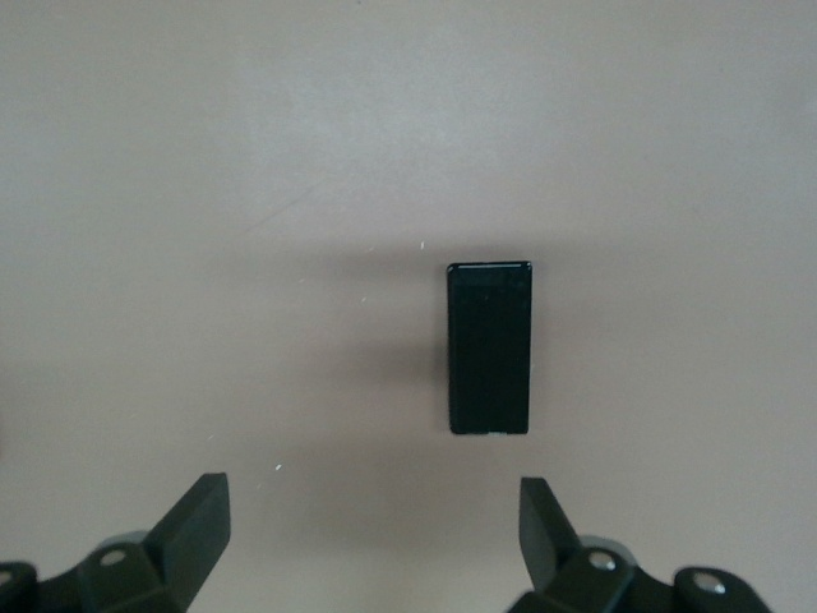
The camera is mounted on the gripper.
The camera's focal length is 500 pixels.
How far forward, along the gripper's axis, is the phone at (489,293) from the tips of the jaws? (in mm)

257

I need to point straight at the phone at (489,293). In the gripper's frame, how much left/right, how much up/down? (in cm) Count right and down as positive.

+7.8, -4.3

